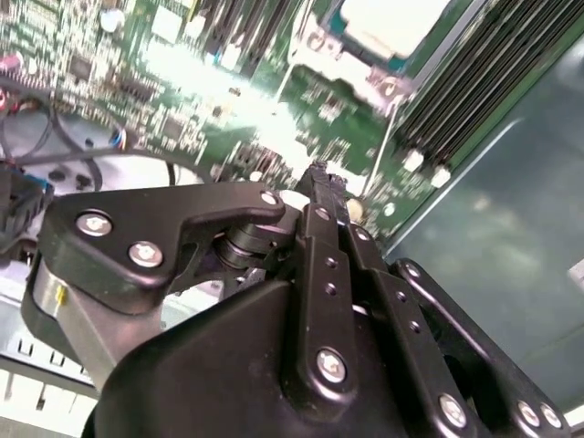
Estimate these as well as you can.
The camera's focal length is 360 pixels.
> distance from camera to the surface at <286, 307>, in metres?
Its depth is about 0.081m.
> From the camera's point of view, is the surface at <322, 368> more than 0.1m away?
No.
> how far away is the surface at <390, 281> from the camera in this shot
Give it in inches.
The depth is 3.9in.
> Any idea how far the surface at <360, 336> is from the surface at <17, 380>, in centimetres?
Approximately 51.7cm.
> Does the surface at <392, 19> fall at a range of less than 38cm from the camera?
Yes.
